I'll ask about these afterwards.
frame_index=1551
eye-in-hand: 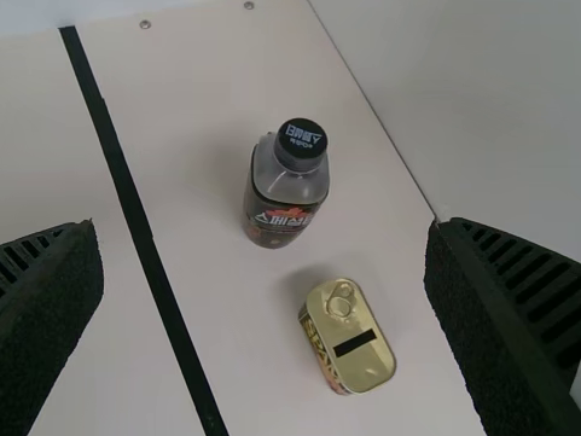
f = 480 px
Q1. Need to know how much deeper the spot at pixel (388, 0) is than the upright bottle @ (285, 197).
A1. The extra depth of the spot at pixel (388, 0) over the upright bottle @ (285, 197) is 12 cm.

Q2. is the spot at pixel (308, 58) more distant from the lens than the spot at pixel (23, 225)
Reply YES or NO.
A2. YES

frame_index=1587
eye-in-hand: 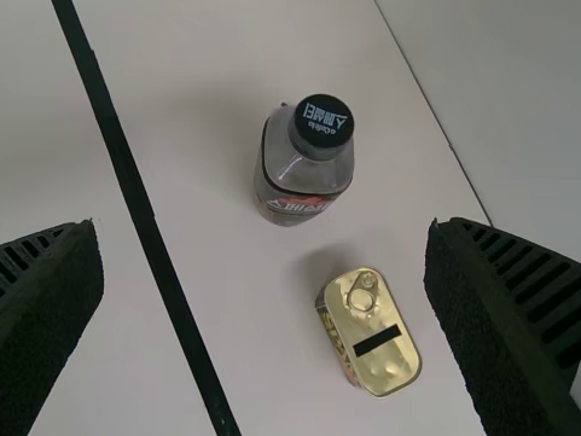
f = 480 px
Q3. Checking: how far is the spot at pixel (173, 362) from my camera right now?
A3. The spot at pixel (173, 362) appears at a camera distance of 40 cm.

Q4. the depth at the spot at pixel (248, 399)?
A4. The depth of the spot at pixel (248, 399) is 40 cm.

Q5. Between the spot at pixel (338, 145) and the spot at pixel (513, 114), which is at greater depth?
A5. Checking the spot at pixel (338, 145) against the spot at pixel (513, 114), the farther from the camera turns out to be the spot at pixel (513, 114).

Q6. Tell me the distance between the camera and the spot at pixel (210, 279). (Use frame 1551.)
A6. The spot at pixel (210, 279) is at a depth of 47 cm.

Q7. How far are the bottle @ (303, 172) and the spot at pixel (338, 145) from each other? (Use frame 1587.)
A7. As the crow flies, the bottle @ (303, 172) to the spot at pixel (338, 145) is 4 cm.

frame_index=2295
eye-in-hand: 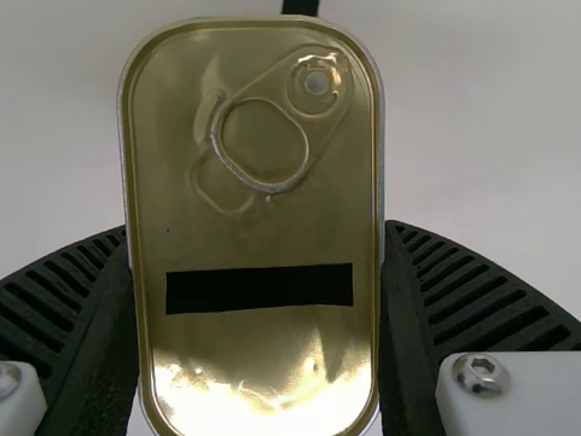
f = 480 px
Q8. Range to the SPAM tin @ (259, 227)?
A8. In camera coordinates, the SPAM tin @ (259, 227) has a depth of 10 cm.

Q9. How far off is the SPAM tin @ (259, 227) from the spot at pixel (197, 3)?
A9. A string stretched from the spot at pixel (197, 3) to the SPAM tin @ (259, 227) would measure 17 cm.

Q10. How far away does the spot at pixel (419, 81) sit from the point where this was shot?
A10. Looking through the camera, the spot at pixel (419, 81) is about 24 cm away.

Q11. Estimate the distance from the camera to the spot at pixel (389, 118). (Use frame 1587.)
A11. From where the picture was taken, the spot at pixel (389, 118) is about 49 cm away.

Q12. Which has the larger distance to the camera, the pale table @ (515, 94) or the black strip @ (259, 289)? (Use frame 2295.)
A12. Comparing how far the pale table @ (515, 94) and the black strip @ (259, 289) are from the camera, the farther is the pale table.

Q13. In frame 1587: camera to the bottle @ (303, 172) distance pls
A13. From where the picture was taken, the bottle @ (303, 172) is about 32 cm away.

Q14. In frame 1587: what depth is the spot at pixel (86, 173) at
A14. Measured from the camera, the spot at pixel (86, 173) is 43 cm away.

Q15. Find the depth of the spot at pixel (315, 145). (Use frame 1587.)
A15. From where the picture was taken, the spot at pixel (315, 145) is about 29 cm away.

